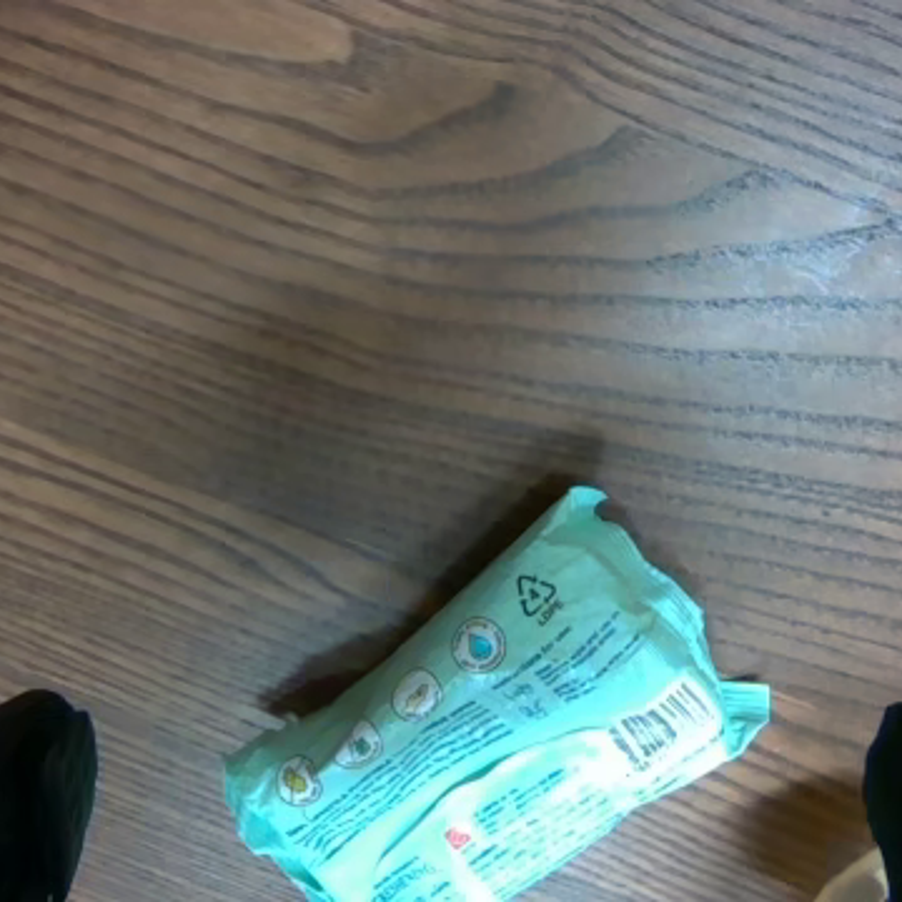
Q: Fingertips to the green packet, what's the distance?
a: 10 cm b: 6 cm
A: a
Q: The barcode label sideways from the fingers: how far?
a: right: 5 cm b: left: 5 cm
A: a
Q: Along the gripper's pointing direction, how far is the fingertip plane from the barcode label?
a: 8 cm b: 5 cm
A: a
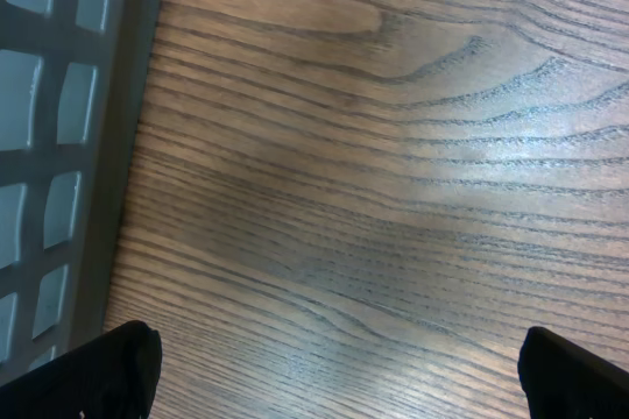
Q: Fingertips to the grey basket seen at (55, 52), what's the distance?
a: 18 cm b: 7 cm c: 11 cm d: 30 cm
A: c
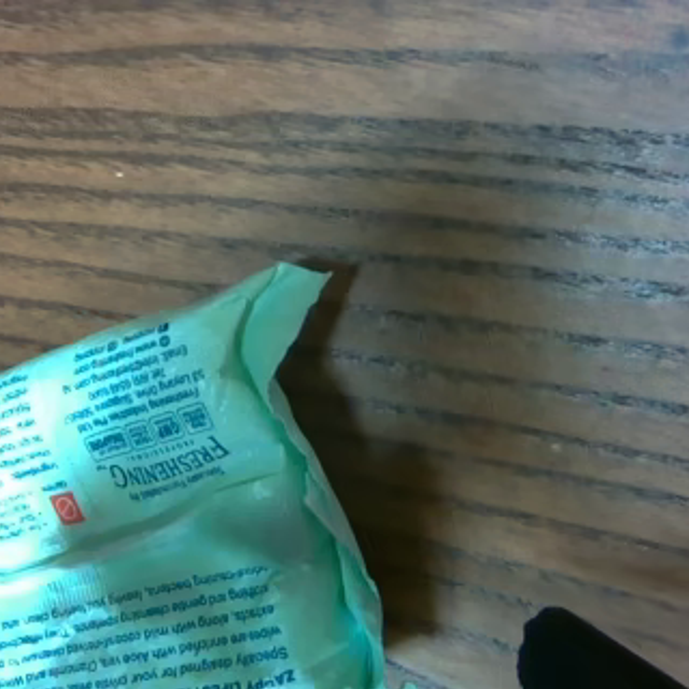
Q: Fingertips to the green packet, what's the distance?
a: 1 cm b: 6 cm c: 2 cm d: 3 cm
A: d
